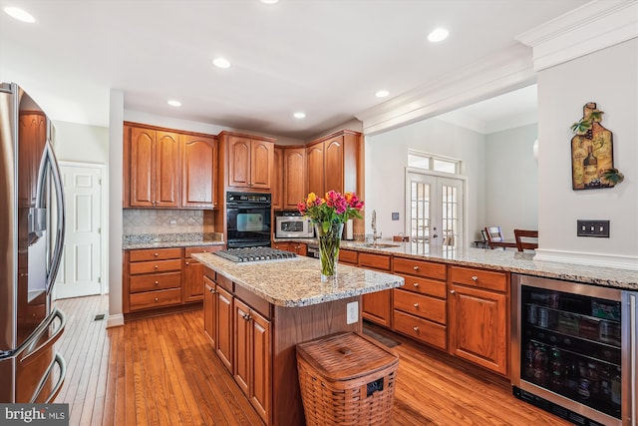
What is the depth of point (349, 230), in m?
4.422
